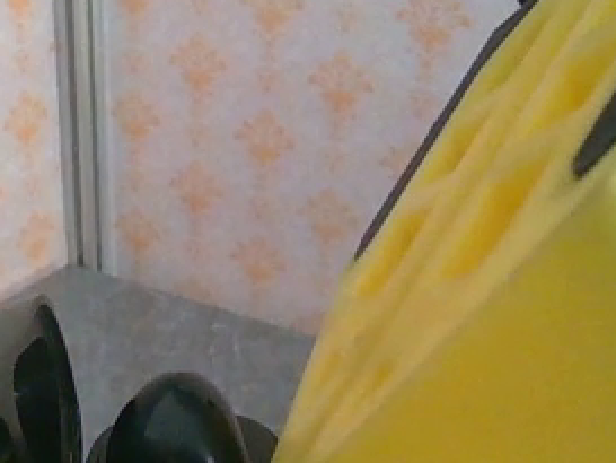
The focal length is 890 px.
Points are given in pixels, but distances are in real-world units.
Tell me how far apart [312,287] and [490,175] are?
2.597 feet

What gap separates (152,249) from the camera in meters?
0.928

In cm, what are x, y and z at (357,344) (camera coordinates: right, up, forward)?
(0.4, -1.0, 7.7)

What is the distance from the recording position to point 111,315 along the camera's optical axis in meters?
0.821

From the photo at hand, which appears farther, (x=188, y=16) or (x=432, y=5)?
(x=188, y=16)

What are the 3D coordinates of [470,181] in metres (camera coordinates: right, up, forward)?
(0.014, 0.004, 0.080)

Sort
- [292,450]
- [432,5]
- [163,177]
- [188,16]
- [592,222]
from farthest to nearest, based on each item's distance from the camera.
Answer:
[163,177]
[188,16]
[432,5]
[292,450]
[592,222]

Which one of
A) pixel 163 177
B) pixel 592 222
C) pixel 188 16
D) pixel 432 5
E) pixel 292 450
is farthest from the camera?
pixel 163 177

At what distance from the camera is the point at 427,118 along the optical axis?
759mm

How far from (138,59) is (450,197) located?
31.83 inches

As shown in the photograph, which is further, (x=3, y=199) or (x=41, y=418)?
(x=3, y=199)

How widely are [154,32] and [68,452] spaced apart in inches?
31.26

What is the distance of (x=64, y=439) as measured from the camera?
8.2cm

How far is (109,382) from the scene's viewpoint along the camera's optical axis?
0.709m

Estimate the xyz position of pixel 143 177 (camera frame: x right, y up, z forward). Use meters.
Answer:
(-0.169, 0.055, 0.902)

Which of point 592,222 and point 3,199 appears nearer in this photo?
point 592,222

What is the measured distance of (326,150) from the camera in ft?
2.649

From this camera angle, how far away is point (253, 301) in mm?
896

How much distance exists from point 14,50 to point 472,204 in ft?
2.625

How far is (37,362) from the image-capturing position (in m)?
0.077

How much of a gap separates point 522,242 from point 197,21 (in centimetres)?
79.2

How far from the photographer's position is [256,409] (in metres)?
0.700

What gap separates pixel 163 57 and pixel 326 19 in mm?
169
